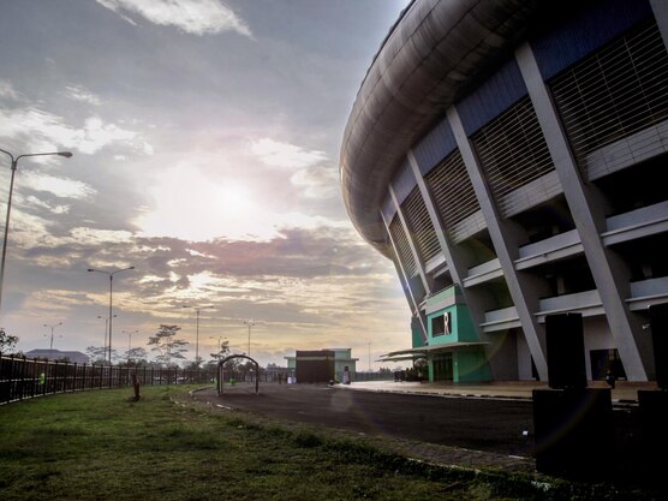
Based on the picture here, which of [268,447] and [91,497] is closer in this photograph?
[91,497]

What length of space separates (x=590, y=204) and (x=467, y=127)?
29.5 feet

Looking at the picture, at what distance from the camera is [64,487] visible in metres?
5.77

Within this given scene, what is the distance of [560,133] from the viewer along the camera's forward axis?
2679 centimetres

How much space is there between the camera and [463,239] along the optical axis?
38.4 metres

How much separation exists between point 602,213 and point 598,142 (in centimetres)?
349

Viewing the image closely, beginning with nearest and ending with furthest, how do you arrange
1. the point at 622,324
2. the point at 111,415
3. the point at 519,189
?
the point at 111,415, the point at 622,324, the point at 519,189

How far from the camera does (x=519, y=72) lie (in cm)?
2836

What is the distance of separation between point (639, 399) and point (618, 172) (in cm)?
2410

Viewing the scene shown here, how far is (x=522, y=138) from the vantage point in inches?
1181

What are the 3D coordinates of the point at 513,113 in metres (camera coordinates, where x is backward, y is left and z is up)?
(-29.77, -9.70, 7.39)

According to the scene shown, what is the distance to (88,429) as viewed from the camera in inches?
442

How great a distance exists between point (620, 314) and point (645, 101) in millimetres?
9845

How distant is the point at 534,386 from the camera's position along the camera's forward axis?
32.4 metres

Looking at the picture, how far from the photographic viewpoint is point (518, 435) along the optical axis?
10313 mm

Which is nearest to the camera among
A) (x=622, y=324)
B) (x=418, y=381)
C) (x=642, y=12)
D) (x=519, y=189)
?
(x=642, y=12)

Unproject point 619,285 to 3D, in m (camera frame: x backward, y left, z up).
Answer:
(-26.47, -13.71, -1.67)

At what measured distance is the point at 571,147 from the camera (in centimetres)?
2707

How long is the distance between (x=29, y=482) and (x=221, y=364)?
92.0 ft

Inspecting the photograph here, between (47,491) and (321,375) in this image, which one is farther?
(321,375)

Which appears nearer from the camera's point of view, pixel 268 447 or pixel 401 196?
pixel 268 447

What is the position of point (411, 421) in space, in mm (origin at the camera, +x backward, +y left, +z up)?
(-13968, -1963, -4316)

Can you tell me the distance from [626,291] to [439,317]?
1961 centimetres
